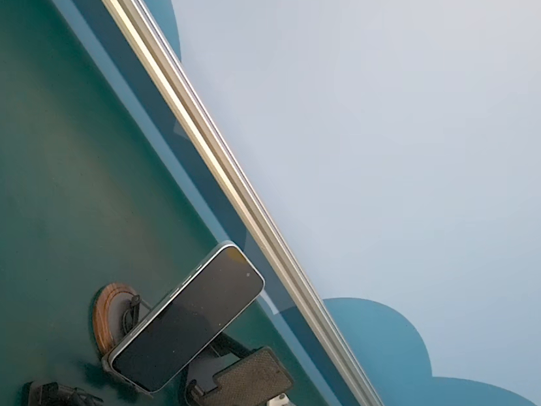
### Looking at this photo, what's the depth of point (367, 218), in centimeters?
approx. 67.6 cm

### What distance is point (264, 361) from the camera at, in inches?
approx. 17.4 in

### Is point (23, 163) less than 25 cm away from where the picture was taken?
no

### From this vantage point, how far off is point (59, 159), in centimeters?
approx. 39.4 cm

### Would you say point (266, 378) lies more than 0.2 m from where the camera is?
yes

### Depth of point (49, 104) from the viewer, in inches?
approx. 16.2 in

